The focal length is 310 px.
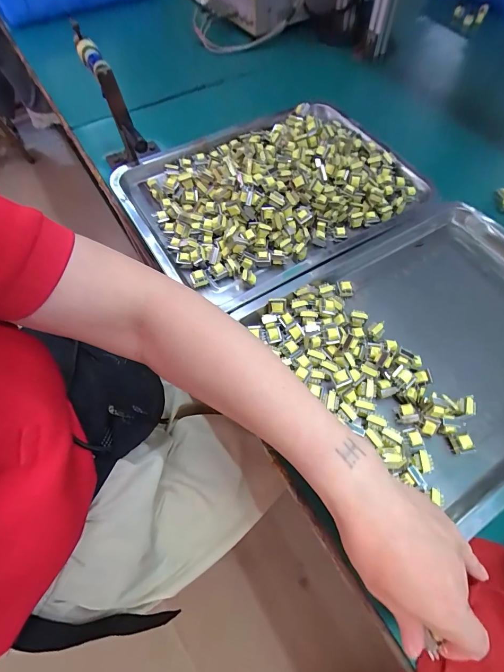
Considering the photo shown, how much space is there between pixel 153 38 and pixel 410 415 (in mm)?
1067

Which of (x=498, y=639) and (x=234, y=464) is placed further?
(x=234, y=464)

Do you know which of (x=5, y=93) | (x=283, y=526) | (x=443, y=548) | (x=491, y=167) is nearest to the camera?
(x=443, y=548)

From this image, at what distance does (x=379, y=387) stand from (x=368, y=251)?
0.594 feet

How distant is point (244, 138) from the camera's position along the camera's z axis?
48.7 cm

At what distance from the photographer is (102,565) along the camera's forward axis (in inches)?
12.42

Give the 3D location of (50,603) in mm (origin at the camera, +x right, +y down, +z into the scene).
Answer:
(-195, 260, 299)

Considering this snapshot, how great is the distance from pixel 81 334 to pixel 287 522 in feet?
2.558

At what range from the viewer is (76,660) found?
64.9 centimetres

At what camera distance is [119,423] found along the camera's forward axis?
0.380 meters

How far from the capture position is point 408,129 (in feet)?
3.003

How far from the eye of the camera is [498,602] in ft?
0.733

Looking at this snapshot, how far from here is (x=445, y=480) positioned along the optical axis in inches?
10.86

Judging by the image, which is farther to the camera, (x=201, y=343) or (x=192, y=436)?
(x=192, y=436)

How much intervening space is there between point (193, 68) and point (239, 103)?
12.8 centimetres

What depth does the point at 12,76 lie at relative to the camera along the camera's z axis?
142.9cm

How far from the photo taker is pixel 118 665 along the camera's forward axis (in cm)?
65.3

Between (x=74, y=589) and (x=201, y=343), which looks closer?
(x=201, y=343)

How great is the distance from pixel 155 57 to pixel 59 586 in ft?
3.687

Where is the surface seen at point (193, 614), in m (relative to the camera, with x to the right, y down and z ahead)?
(-0.140, 0.681, 0.734)

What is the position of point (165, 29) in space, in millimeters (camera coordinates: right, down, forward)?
(-205, -735, 807)

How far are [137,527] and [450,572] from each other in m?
0.297

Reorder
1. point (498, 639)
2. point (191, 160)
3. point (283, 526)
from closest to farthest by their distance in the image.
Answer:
1. point (498, 639)
2. point (191, 160)
3. point (283, 526)
